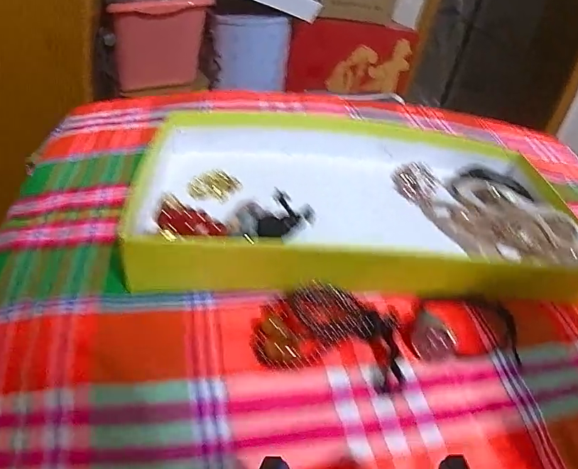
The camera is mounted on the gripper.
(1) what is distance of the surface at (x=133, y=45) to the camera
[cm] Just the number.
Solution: 82.3
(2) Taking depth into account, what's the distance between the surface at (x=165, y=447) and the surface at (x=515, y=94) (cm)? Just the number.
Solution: 228.5
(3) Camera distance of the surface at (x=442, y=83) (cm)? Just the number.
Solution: 181.4
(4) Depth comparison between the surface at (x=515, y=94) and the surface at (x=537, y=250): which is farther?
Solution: surface at (x=515, y=94)
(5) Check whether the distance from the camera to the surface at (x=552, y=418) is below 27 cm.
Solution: Yes.
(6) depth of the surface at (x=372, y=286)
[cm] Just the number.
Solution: 21.4
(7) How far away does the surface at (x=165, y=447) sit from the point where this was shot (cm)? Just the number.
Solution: 14.4
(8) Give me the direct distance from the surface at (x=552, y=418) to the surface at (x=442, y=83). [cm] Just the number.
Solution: 190.4
